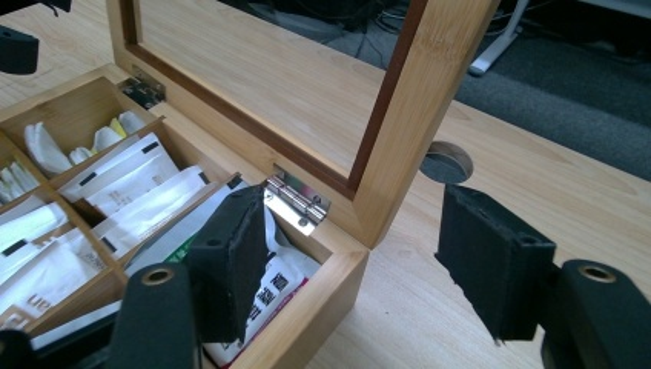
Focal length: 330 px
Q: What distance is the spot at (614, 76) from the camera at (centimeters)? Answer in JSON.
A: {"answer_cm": 149.8}
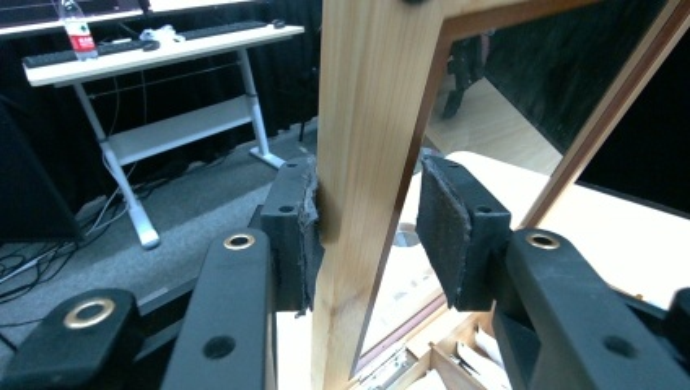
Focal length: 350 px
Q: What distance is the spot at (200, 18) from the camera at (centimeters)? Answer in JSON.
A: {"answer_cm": 177.7}
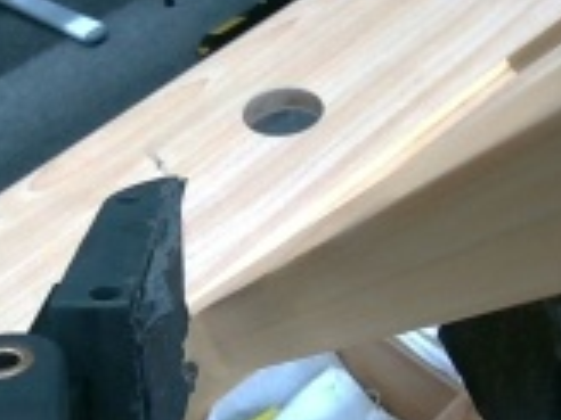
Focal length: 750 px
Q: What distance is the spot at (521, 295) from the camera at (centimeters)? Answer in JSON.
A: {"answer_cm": 7.1}
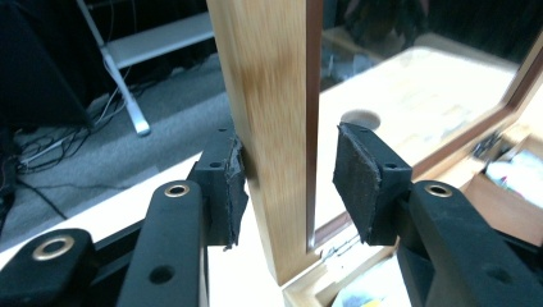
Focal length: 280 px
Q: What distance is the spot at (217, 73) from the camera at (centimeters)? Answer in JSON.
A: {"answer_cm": 197.3}
